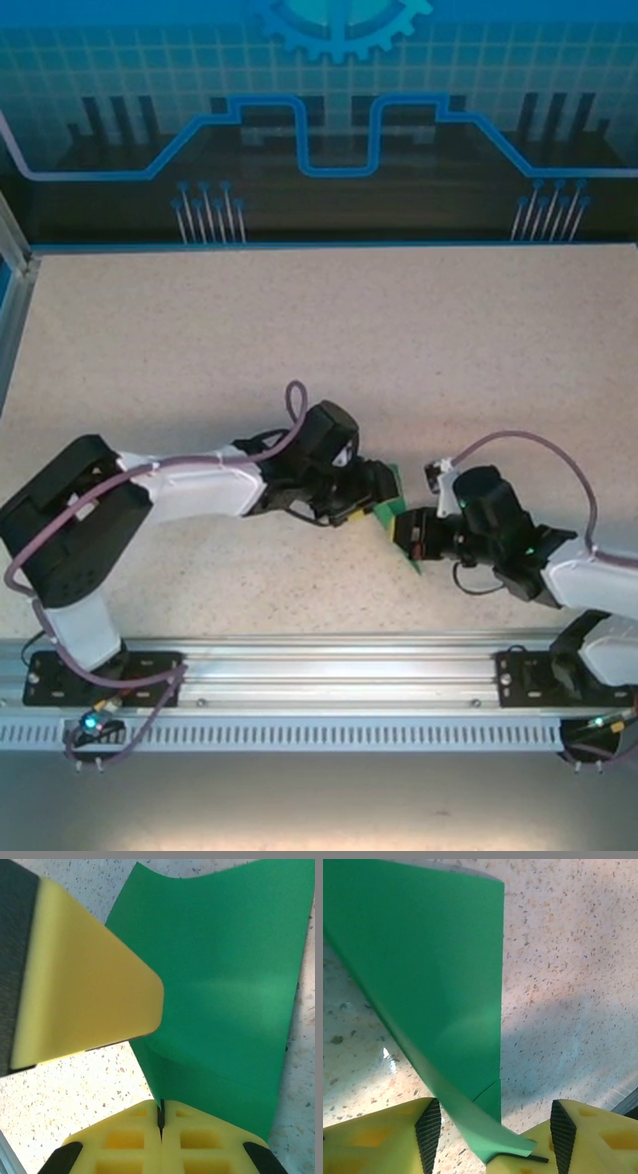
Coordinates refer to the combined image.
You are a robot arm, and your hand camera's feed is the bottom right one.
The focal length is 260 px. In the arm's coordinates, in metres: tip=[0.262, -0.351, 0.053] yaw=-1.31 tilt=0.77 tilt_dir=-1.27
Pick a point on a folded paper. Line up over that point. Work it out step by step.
Folded paper: pixel (440, 977)
Where the gripper would land: (441, 1066)
Error right in the image ≈ 0.005 m
Error up in the image ≈ 0.041 m
Image right, in the arm's axes = (cos(yaw), sin(yaw)) = (cos(-1.31), sin(-1.31)) = (0.258, -0.966)
Image up, in the arm's axes = (-sin(yaw), cos(yaw)) = (0.966, 0.258)
Move = error right × image right + error up × image up = 0.005 × (0.258, -0.966) + 0.041 × (0.966, 0.258) = (0.041, 0.006) m
Goal = tip + move = (0.262, -0.351) + (0.041, 0.006) = (0.303, -0.345) m
Length of the move = √(0.041² + 0.006²) = 0.041 m
Lined up before the move (within 0.02 m)? 0.041 ≥ 0.02, so no
